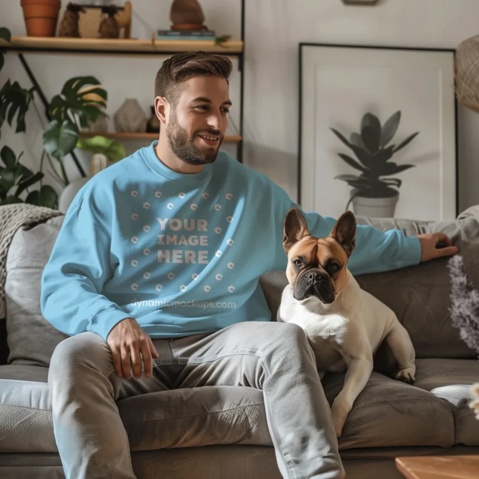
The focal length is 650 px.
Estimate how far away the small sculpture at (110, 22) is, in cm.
358.8
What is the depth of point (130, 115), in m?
3.61
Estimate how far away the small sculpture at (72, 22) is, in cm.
360.0
